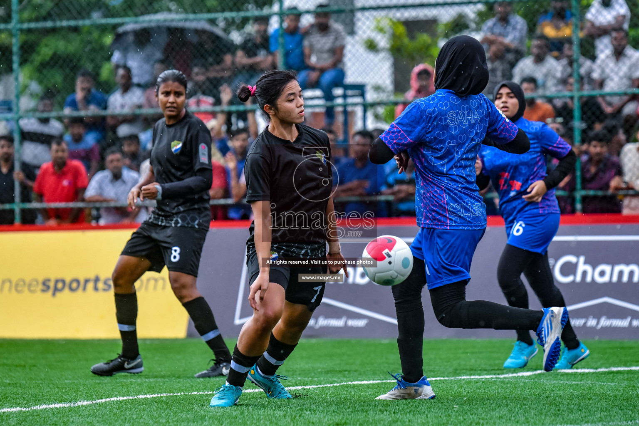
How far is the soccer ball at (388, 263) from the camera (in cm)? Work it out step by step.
Edges: (362, 260), (413, 260)
True size ≈ 29.0 cm
Size in the image = 413 - 362 = 51 px
Focal length ≈ 1420 px
Distance = focal length * true size / size in the image = 1420 * 29.0 / 51 = 807.5 cm
